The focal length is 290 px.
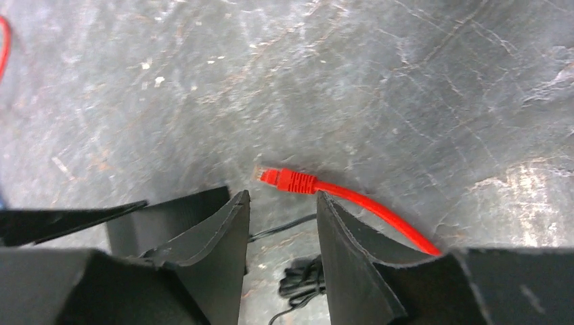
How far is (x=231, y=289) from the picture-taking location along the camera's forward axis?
0.314 ft

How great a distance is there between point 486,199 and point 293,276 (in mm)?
119

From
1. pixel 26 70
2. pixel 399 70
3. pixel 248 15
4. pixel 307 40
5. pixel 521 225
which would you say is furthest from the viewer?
pixel 26 70

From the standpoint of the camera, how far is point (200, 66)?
0.737 feet

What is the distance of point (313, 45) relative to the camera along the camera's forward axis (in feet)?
0.563

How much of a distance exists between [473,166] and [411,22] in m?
0.075

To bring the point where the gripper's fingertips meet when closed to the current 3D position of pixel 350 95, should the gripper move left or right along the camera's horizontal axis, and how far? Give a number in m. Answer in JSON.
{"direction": "right", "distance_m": 0.037}

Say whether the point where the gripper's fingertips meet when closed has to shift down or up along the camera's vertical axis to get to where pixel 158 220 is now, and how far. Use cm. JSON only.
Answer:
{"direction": "down", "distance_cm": 2.7}

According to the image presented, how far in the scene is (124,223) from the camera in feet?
0.822

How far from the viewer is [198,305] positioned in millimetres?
61

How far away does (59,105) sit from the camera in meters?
0.368

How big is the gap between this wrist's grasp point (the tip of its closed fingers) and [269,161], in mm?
50

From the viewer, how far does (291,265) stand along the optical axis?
192 millimetres

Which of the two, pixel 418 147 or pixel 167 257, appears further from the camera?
pixel 418 147

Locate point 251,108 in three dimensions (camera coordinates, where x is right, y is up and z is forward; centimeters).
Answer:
(-2.3, 3.8, 20.0)

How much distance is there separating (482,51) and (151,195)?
268 millimetres

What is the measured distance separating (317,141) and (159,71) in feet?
0.539

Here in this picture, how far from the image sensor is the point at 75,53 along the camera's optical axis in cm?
33.5

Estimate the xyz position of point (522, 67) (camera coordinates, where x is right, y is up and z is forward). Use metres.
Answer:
(0.099, 0.040, 0.121)

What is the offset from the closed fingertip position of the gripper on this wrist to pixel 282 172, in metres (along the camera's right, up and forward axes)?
(-0.001, 0.012, 0.037)

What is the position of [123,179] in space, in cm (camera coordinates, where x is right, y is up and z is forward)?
(-16.6, -1.6, 29.8)

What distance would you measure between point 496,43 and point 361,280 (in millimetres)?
125

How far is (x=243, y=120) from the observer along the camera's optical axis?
0.672 feet

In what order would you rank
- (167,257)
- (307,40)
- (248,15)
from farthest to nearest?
(248,15)
(307,40)
(167,257)

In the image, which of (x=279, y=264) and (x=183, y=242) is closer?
(x=183, y=242)

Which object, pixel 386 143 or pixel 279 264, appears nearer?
pixel 386 143

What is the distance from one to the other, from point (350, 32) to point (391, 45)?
2.5 centimetres
